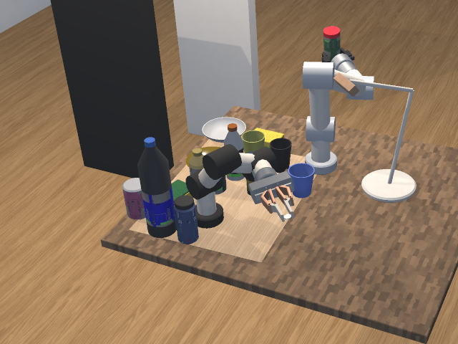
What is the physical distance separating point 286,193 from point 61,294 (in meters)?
1.517

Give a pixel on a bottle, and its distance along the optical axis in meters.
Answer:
[331, 41], 2.701 meters

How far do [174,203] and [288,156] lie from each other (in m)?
0.480

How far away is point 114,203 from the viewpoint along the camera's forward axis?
12.270 ft

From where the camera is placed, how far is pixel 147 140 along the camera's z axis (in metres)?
2.134

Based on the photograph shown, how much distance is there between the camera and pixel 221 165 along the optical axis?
2.080 meters

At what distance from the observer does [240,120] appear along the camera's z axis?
9.020ft

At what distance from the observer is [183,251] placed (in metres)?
2.215

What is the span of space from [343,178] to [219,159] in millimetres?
552

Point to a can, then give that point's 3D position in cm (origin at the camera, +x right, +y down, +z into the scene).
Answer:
[134,198], at (-28.3, 8.0, 230.6)

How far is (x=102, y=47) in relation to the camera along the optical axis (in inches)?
139.24

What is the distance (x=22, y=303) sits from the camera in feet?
10.478

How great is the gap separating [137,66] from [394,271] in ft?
5.966

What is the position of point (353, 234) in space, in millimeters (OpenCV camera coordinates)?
(358, 181, 2228)

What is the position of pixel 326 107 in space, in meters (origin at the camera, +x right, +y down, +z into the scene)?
(0.296, -0.196, 2.341)

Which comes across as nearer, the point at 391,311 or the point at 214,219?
the point at 391,311

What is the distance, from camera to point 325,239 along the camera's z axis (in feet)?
7.275

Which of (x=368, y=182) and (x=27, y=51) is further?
(x=27, y=51)

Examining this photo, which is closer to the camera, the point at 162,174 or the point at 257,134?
the point at 162,174
